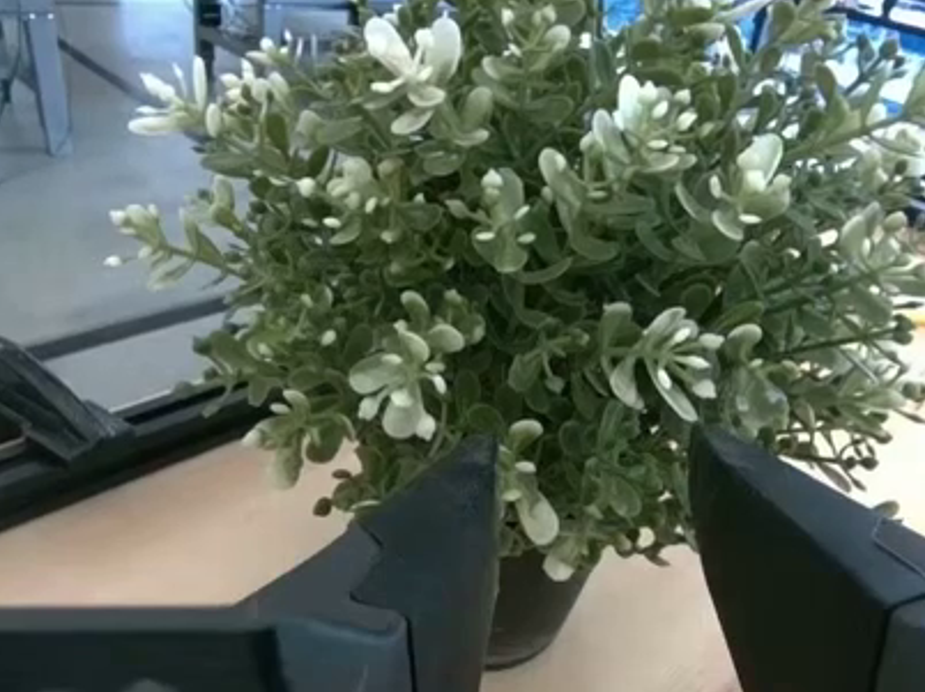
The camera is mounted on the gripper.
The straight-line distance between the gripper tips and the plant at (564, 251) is 4.9 centimetres.
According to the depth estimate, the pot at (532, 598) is 22.8 centimetres from the camera.
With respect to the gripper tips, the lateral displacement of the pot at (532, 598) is 0.7 centimetres to the left.
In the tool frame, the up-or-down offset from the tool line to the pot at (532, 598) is 9.9 centimetres down.
